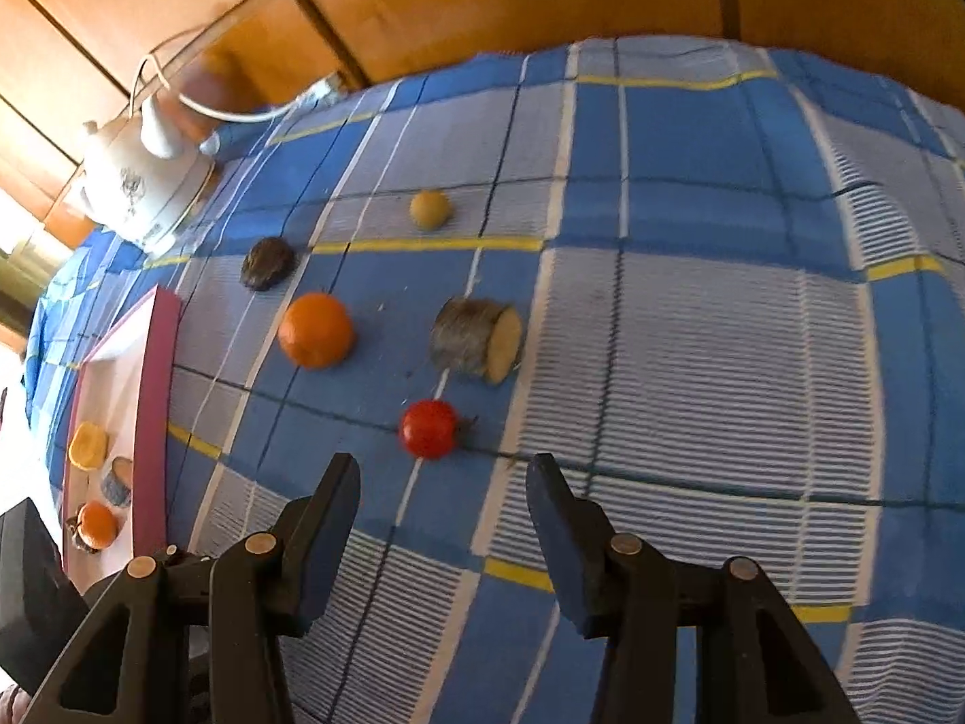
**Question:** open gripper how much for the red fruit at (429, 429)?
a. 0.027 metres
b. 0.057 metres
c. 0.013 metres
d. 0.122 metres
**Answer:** a

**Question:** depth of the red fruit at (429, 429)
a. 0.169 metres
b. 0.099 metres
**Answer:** a

